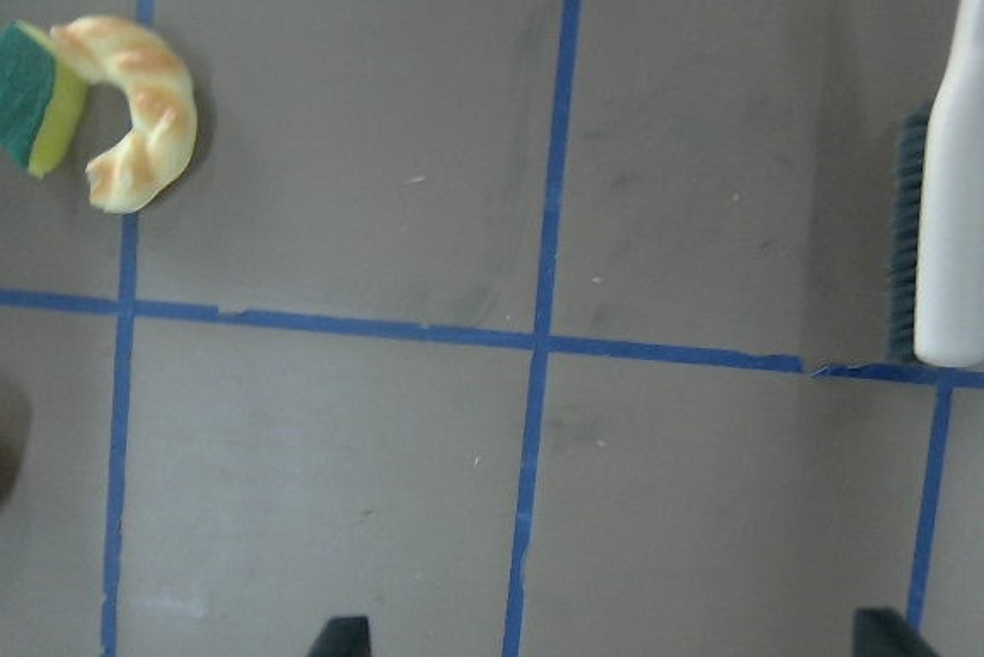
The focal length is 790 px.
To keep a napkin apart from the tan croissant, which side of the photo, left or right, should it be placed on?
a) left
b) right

b

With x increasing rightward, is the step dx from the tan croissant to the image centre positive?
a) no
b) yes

b

